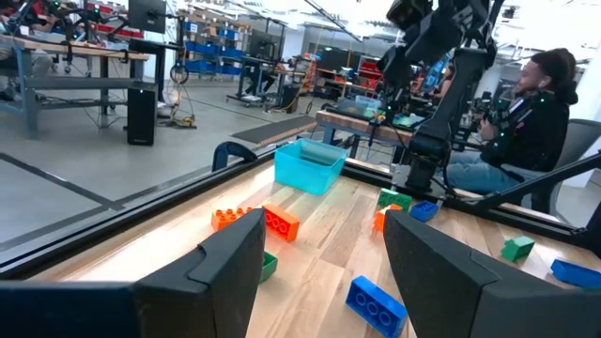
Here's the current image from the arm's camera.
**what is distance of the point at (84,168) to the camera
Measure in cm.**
About 253.8 cm.

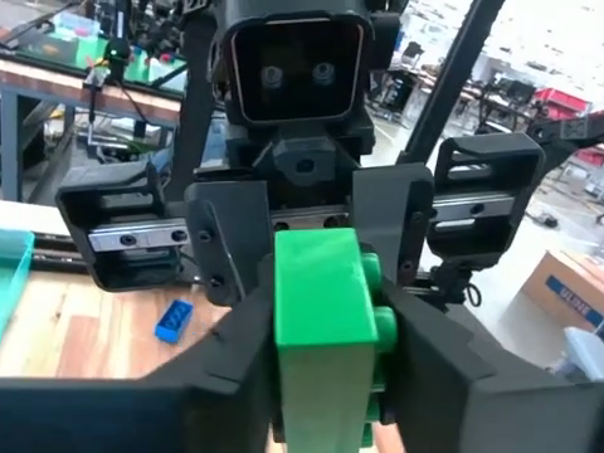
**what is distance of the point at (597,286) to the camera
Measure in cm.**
About 264.9 cm.

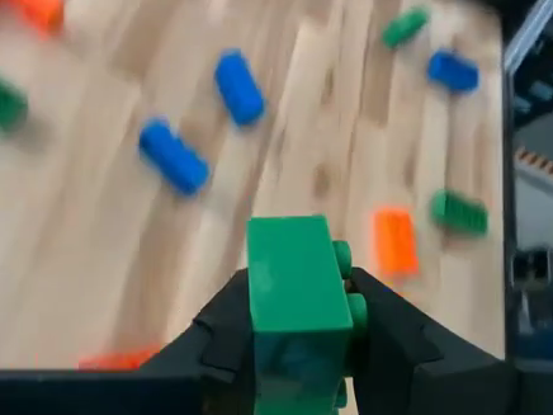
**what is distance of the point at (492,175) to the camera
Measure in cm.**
About 53.9 cm.

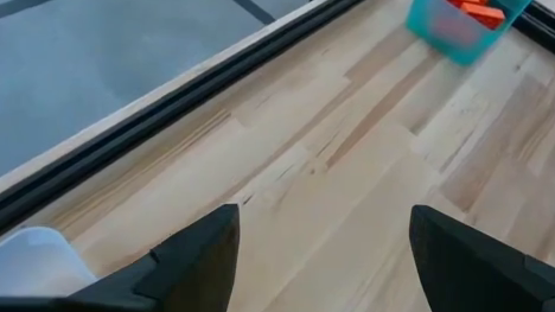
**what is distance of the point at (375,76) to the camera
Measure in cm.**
About 46.9 cm.

